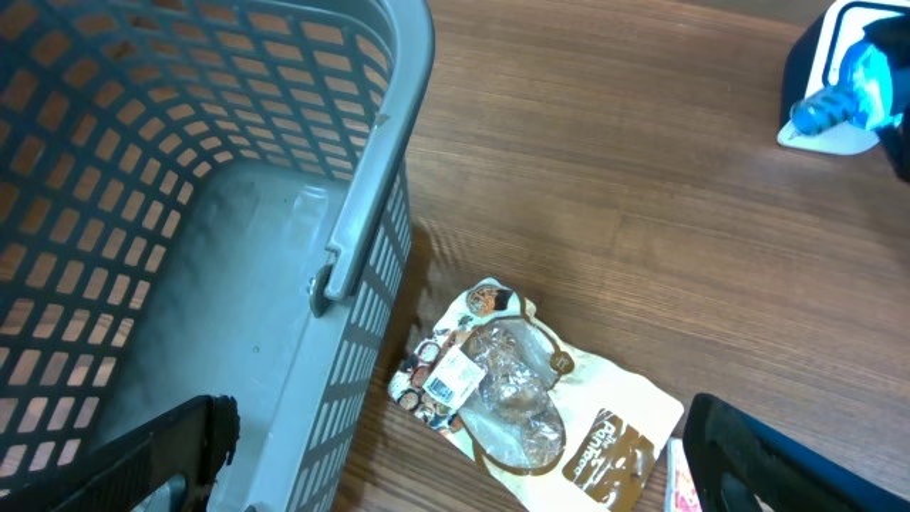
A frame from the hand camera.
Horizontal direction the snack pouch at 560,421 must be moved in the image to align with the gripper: left.
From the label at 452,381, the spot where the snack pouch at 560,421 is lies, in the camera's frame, 9.4 cm right, 3.0 cm down and 1.7 cm back.
